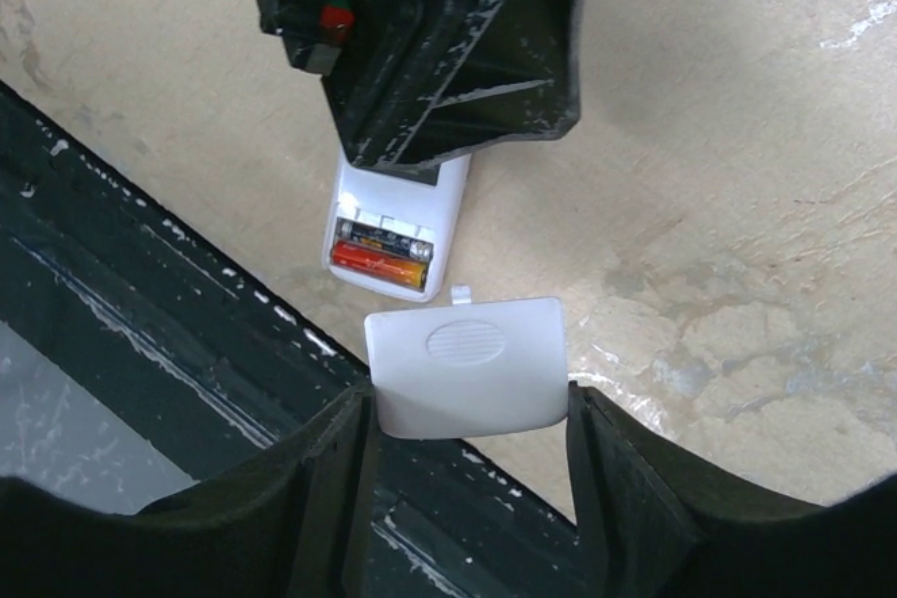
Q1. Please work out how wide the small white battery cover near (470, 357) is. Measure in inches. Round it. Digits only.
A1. 2

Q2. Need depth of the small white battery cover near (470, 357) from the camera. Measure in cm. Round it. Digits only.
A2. 14

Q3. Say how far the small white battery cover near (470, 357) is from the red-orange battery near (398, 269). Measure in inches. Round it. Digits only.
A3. 5

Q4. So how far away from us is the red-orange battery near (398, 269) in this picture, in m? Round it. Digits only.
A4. 0.25

